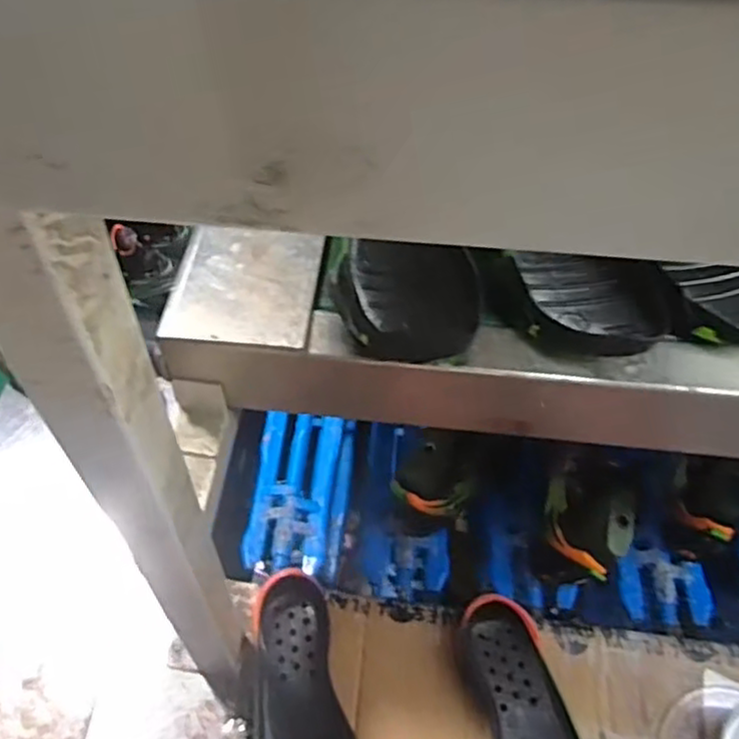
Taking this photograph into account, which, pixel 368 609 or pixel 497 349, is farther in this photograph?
pixel 368 609

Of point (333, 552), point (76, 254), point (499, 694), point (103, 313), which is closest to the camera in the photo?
point (76, 254)

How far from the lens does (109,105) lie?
0.459ft

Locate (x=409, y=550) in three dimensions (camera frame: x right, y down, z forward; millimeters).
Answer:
(41, 202, 794)

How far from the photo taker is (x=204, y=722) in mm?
668

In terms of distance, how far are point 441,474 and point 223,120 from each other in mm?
655

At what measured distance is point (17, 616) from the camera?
713 mm

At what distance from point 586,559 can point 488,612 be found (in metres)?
0.110

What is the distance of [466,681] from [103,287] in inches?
22.56

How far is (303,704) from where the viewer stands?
655mm

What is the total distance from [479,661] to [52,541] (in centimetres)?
46.9

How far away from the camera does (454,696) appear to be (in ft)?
2.231

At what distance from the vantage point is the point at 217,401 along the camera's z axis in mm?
507

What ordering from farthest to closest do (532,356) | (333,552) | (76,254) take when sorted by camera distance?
(333,552), (532,356), (76,254)

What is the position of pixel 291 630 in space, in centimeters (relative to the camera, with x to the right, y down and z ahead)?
(-7.9, 25.5, 68.8)

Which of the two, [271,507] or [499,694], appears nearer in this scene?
[499,694]

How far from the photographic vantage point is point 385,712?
2.207 feet

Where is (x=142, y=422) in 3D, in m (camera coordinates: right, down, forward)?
(-0.107, 0.024, 0.318)

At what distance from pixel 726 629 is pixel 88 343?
3.133 ft

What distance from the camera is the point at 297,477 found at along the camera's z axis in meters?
0.865

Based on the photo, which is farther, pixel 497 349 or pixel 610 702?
pixel 610 702

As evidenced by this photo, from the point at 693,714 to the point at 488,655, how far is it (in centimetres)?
19.1

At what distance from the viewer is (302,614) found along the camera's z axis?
0.698 metres
